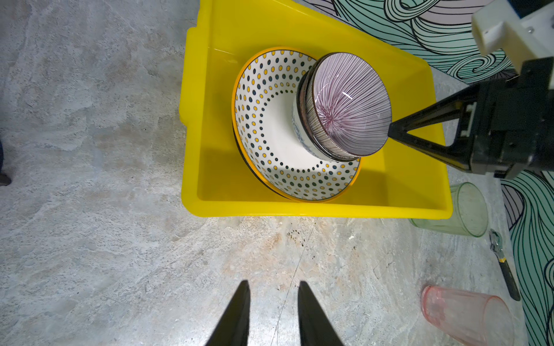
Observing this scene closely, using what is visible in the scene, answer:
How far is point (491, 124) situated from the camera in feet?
0.485

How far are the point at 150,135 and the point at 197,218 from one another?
0.114 m

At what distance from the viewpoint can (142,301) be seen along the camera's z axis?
215mm

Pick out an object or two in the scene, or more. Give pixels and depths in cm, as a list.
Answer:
- bench (89, 239): 20.8 cm

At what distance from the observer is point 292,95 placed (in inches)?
11.38

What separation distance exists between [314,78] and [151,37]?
234 mm

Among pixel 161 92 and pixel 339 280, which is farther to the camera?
pixel 339 280

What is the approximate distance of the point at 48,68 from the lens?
0.219m

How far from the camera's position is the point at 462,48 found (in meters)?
0.506

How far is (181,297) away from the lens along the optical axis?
0.229 meters

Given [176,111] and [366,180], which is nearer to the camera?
[176,111]

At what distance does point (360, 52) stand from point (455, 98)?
16.5 centimetres

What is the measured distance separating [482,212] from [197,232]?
18.14 inches

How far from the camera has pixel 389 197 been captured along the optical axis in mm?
366

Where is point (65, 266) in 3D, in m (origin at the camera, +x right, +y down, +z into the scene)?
(-0.211, 0.084, 0.197)

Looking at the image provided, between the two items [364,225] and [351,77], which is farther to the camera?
[364,225]

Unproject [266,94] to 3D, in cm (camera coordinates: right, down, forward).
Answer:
(-0.9, -10.9, 27.2)

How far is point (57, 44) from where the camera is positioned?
8.89 inches
